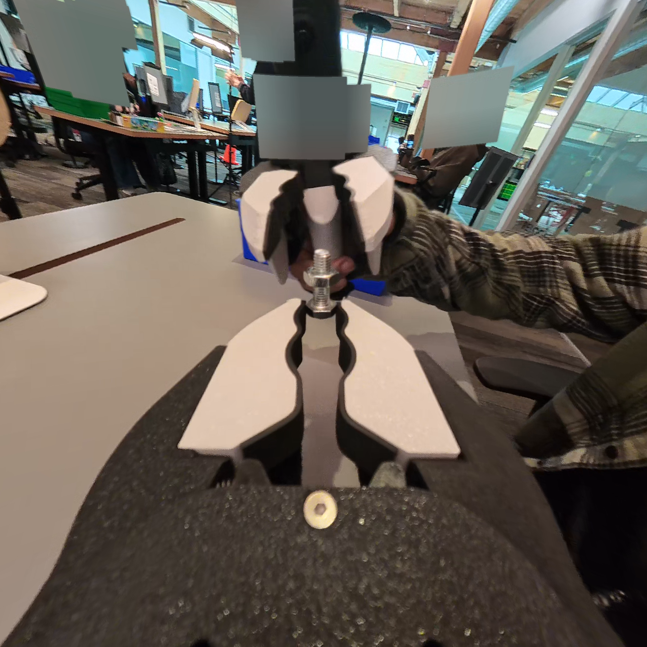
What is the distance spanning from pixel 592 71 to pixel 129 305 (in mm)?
4525

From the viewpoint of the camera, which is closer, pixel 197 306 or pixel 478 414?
pixel 478 414

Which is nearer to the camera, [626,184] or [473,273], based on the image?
[473,273]

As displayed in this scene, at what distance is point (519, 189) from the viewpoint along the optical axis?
3435 millimetres

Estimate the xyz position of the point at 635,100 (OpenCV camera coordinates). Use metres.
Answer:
(3.054, -2.177, 2.655)

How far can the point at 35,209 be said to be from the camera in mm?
2164

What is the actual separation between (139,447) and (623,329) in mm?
439

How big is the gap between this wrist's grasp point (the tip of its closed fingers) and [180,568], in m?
0.11

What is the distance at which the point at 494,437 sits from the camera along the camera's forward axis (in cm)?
6.7

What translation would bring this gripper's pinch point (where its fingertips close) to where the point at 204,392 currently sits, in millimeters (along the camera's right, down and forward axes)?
(-33, 29, -67)

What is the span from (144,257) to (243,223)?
1.300ft

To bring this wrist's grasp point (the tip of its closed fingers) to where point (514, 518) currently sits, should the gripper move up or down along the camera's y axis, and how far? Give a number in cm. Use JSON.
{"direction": "down", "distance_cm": 4.7}

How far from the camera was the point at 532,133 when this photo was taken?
386.8 centimetres

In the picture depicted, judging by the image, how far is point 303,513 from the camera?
0.161ft

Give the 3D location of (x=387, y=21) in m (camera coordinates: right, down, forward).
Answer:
(0.604, -2.868, 2.579)

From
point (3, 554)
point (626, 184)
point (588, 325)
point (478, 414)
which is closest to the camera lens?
point (478, 414)

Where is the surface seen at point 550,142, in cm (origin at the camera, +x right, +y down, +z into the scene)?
(255.9, -204.9, 306.6)

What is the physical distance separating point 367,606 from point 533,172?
175.15 inches

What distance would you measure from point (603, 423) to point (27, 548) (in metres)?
0.48

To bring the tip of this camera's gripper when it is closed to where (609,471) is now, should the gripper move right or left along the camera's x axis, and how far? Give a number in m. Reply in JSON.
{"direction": "right", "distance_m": 0.279}

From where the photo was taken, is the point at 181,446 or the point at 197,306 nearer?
the point at 181,446

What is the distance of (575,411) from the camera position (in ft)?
1.05

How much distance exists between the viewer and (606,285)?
285 millimetres

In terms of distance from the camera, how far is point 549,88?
3553 mm

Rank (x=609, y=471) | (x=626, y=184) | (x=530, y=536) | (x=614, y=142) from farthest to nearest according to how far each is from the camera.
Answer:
(x=614, y=142), (x=626, y=184), (x=609, y=471), (x=530, y=536)

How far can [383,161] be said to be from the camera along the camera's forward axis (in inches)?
6.36
